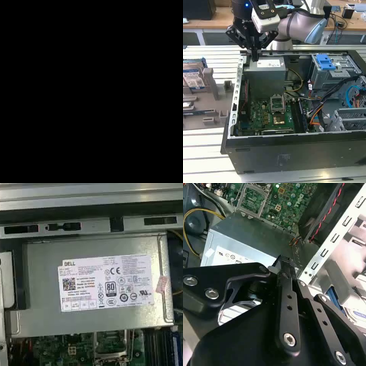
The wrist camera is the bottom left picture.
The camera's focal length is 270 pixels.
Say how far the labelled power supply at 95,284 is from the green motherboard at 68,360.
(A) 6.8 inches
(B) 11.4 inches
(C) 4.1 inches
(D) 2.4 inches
A
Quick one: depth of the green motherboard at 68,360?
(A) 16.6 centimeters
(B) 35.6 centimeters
B
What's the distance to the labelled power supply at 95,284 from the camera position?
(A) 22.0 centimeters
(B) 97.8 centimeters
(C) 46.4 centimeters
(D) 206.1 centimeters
A
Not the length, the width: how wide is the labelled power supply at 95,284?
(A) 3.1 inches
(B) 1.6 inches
A
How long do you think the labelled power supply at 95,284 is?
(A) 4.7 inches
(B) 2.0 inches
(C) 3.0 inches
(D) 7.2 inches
A
